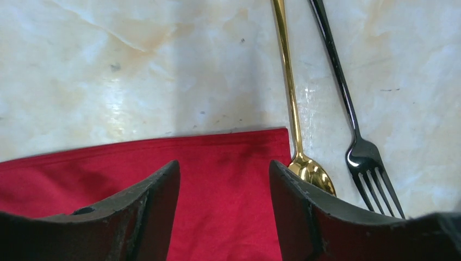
* **approach-axis distance from fingertips to the cloth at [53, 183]:** 0.008 m
* **the dark fork horizontal side vs hand:** right
* **L/R offset from the fingertips to the cloth:** left: 0.138 m
* **the gold spoon offset left or right of the jaws:** right: 0.057 m
